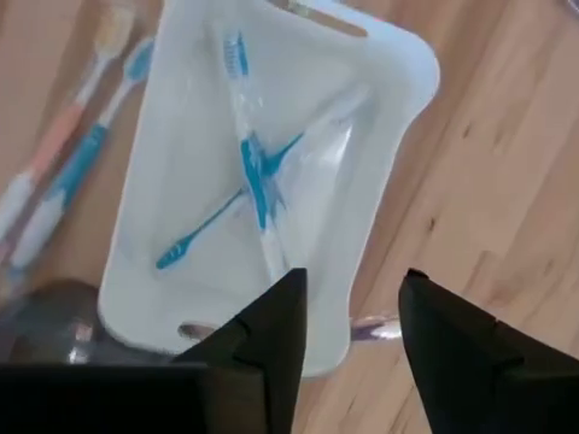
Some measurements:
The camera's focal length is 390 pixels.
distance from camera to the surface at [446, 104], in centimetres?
Approximately 28.2 centimetres.
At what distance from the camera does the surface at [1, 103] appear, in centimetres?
Approximately 25.4 centimetres.
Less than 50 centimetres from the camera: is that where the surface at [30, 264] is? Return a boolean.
True
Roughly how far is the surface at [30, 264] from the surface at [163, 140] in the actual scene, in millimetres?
Approximately 125 millimetres.
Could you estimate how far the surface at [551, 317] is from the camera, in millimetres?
Approximately 332 millimetres.
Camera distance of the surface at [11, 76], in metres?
Approximately 0.252 metres.
